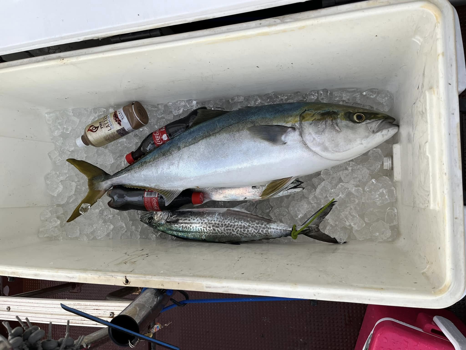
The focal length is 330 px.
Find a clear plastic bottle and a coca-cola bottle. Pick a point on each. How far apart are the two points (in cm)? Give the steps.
Clear plastic bottle: at (114, 126), depth: about 80.6 cm
Coca-cola bottle: at (171, 132), depth: about 79.8 cm
Gap across the image: about 14.3 cm
Depth gap = 80.6 - 79.8 = 0.8 cm
Distance = sqrt(gap across the image^2 + depth gap^2) = sqrt(14.3^2 + 0.8^2) = 14.3 cm
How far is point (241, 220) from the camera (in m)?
0.78
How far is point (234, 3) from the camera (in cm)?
56.3
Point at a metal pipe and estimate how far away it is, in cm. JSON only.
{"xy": [47, 290], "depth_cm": 87.7}
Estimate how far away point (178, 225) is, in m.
0.81
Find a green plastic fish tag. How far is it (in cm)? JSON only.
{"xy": [315, 216], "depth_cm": 70.6}
